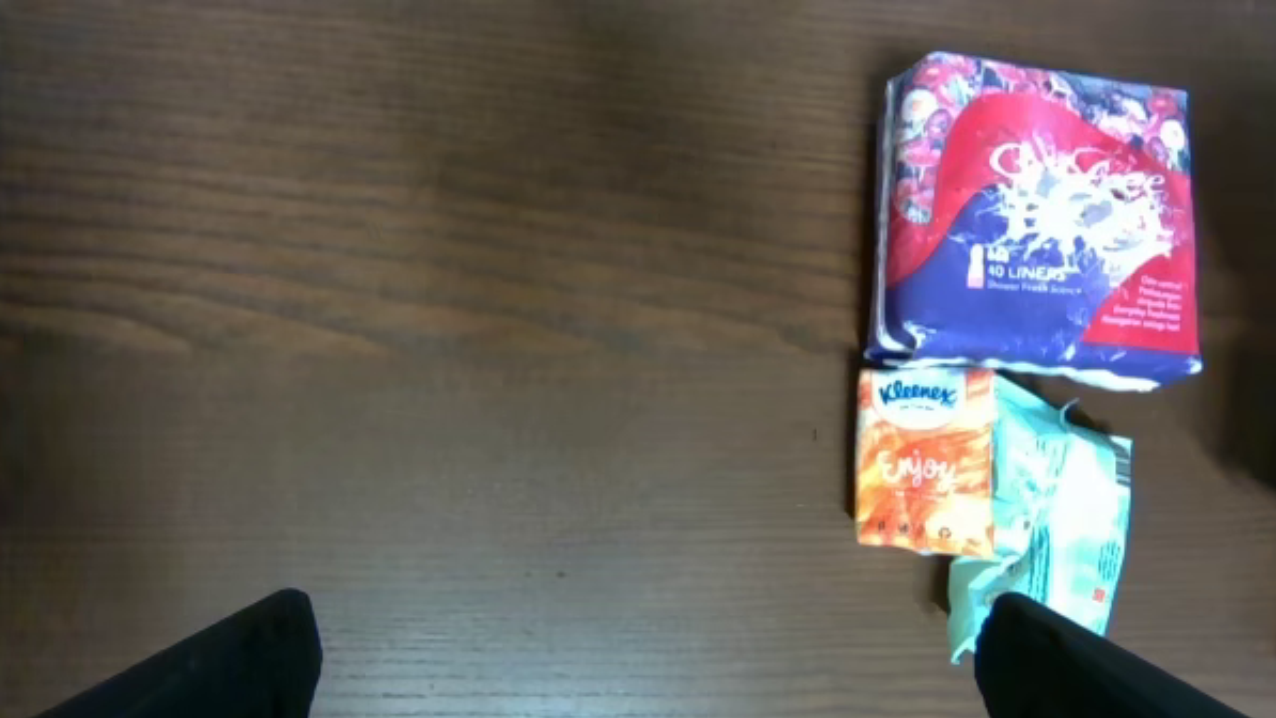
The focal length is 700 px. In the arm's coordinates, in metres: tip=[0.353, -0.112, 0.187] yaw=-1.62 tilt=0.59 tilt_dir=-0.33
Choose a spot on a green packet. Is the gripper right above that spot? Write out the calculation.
Green packet: at (1063, 466)
Going straight down, the gripper lands at: (555, 520)
Error right in the image ≈ 0.206 m
Error up in the image ≈ 0.024 m
Image right, in the arm's axes = (cos(yaw), sin(yaw)) = (cos(-1.62), sin(-1.62)) = (-0.049, -0.999)
Image up, in the arm's axes = (-sin(yaw), cos(yaw)) = (0.999, -0.049)
Move = error right × image right + error up × image up = 0.206 × (-0.049, -0.999) + 0.024 × (0.999, -0.049) = (0.014, -0.207) m
New position = tip + move = (0.353, -0.112) + (0.014, -0.207) = (0.367, -0.319) m
Distance to move = √(0.014² + (-0.207)²) = 0.207 m
Lined up (within 0.02 m)? 0.207 ≥ 0.02, so no
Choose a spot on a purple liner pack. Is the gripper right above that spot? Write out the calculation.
Purple liner pack: at (1035, 210)
Going straight down, the gripper lands at: (555, 520)
Error right in the image ≈ 0.176 m
Error up in the image ≈ 0.121 m
Image right, in the arm's axes = (cos(yaw), sin(yaw)) = (cos(-1.62), sin(-1.62)) = (-0.049, -0.999)
Image up, in the arm's axes = (-sin(yaw), cos(yaw)) = (0.999, -0.049)
Move = error right × image right + error up × image up = 0.176 × (-0.049, -0.999) + 0.121 × (0.999, -0.049) = (0.112, -0.182) m
New position = tip + move = (0.353, -0.112) + (0.112, -0.182) = (0.465, -0.294) m
Distance to move = √(0.112² + (-0.182)²) = 0.214 m
Lined up (within 0.02 m)? 0.214 ≥ 0.02, so no
